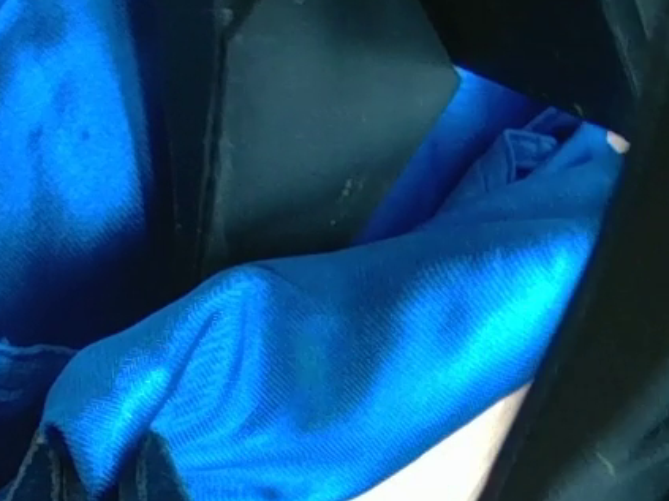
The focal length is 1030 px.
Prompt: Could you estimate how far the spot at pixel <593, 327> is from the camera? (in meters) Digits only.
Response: 0.117

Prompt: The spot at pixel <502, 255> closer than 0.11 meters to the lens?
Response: No

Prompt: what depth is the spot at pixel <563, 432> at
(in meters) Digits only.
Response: 0.123

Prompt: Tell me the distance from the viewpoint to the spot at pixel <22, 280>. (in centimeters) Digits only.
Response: 15.0

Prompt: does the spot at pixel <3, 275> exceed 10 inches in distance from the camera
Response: No

